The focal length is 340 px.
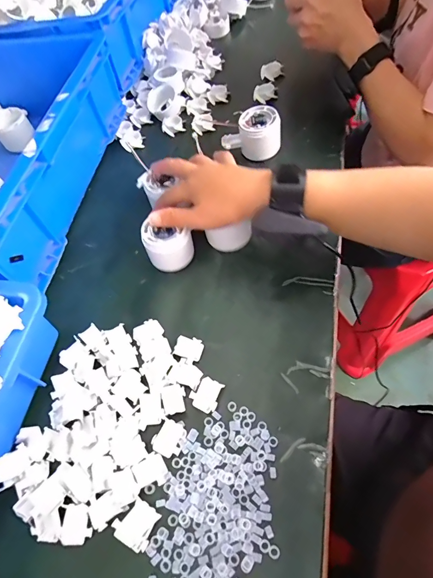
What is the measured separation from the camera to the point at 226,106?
0.619 metres

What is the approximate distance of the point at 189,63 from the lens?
2.034 ft

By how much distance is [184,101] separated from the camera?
23.78 inches

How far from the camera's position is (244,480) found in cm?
30.2

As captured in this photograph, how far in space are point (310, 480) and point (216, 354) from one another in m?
0.149

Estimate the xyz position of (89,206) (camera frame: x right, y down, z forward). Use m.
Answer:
(-0.195, -0.126, 0.526)

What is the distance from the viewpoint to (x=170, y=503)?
0.990 ft

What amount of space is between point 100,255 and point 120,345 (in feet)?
0.481

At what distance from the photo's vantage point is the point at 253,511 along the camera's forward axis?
29.0 centimetres

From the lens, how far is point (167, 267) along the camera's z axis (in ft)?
1.366

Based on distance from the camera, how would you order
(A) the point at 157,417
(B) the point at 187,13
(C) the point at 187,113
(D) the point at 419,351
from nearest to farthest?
(A) the point at 157,417 → (C) the point at 187,113 → (B) the point at 187,13 → (D) the point at 419,351

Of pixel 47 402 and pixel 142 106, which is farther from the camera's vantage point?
pixel 142 106

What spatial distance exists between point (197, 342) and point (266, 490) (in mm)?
158

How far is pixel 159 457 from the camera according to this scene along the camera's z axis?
1.057 ft

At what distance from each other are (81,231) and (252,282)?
264 mm

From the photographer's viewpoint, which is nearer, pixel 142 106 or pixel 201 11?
pixel 142 106

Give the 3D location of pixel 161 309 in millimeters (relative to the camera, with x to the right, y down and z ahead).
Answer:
(-67, 26, 414)

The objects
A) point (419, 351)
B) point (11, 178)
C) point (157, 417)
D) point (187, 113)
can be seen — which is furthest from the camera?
point (419, 351)

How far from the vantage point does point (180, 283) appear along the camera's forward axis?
431 millimetres

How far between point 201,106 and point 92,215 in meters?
0.266

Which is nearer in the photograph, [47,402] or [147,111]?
[47,402]

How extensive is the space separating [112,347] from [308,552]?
0.268 metres

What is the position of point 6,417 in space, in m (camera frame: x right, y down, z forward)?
(-0.210, 0.129, 0.333)
